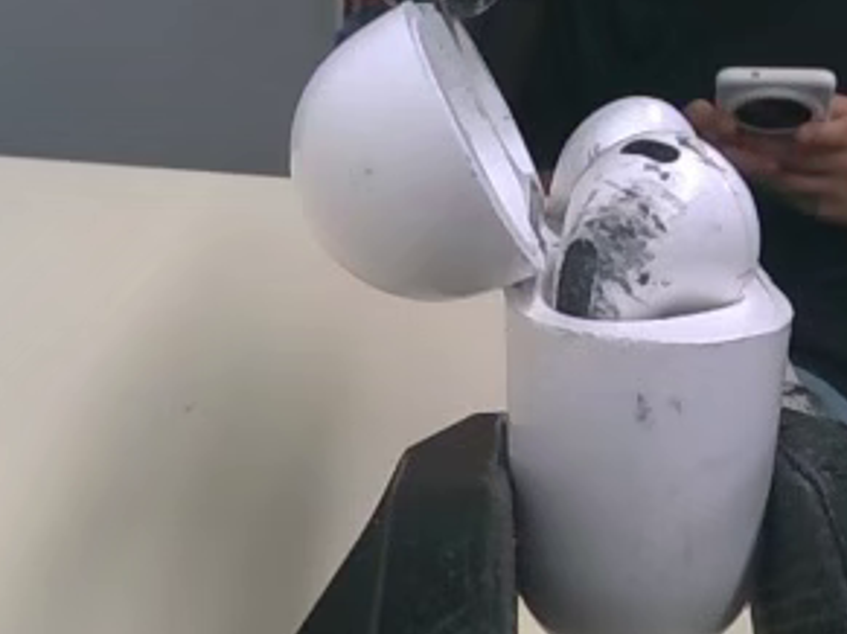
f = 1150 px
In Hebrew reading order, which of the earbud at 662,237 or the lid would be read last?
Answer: the lid
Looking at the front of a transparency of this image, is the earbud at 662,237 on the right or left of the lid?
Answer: right
